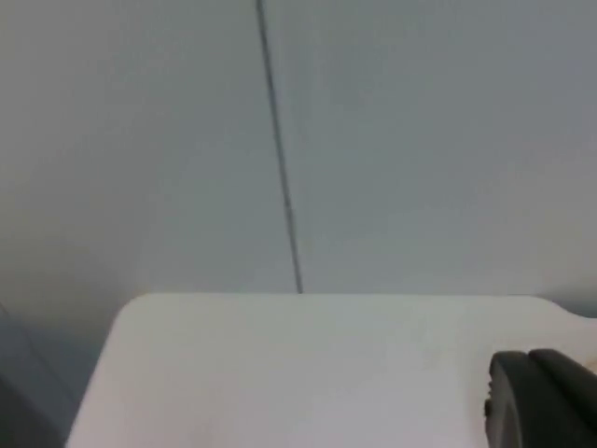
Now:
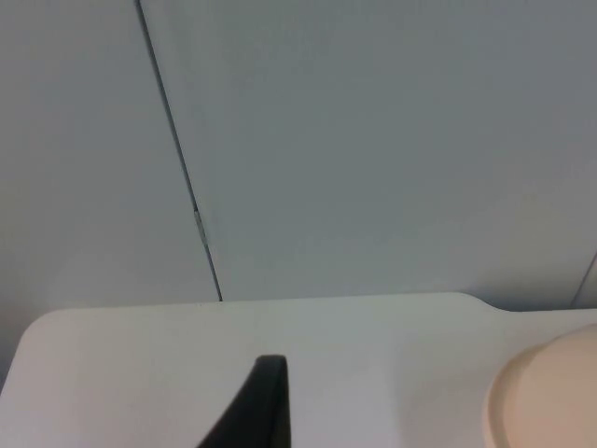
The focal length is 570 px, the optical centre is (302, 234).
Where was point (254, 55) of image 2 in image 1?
[352, 64]
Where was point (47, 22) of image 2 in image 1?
[170, 33]
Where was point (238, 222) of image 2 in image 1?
[322, 220]
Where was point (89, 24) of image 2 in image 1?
[206, 35]
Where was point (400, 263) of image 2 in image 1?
[476, 266]
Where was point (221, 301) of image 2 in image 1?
[301, 292]
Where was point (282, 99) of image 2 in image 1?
[375, 104]
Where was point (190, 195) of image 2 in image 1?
[280, 193]
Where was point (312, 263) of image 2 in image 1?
[390, 262]
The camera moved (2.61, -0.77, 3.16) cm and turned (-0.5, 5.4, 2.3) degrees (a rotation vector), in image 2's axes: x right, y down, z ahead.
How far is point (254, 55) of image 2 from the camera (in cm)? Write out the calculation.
In image 1: (352, 64)
Lens distortion: small
Corrected for the turn = (352, 64) rotated by (0.5, -5.4, -2.3) degrees = (291, 58)
Parallax in x = 291 - 254 = 37 px
Pixels from centre = 291 - 302 = -11 px
Depth = (focal length · move right - pixels from centre · move ahead) / parallax = (570 · 2.61 - (-11) · 3.16) / 37 = (1487.7 - (-34.76)) / 37 = 1522.46 / 37 = 41.1 cm
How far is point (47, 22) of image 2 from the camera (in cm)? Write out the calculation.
In image 1: (170, 33)
Lens distortion: small
Corrected for the turn = (170, 33) rotated by (0.5, -5.4, -2.3) degrees = (103, 28)
Parallax in x = 103 - 47 = 56 px
Pixels from centre = 103 - 302 = -199 px
Depth = (focal length · move right - pixels from centre · move ahead) / parallax = (570 · 2.61 - (-199) · 3.16) / 56 = (1487.7 - (-628.84)) / 56 = 2116.54 / 56 = 37.8 cm
